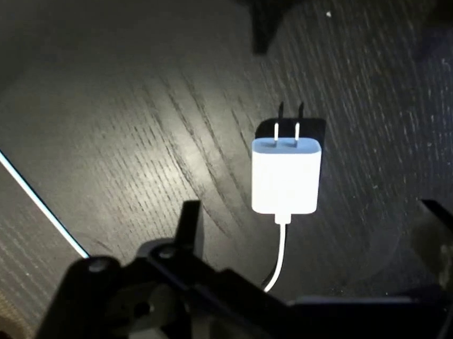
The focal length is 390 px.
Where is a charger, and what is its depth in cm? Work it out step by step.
Location: (286, 156)
Edge pixels: (252, 207), (316, 207)
Apparent size = 316 - 252 = 64 px
Real size: about 4.3 cm
Depth = focal length * real size / apparent size = 390 * 4.3 / 64 = 26.2 cm
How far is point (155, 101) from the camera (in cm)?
25.5
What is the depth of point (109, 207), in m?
0.292
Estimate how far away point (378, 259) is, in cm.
30.5
